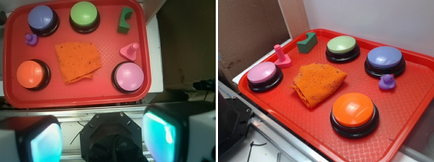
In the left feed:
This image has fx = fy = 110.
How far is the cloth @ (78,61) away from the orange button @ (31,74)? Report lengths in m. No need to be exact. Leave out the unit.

0.12

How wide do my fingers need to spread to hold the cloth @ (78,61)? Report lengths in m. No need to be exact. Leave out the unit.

0.11

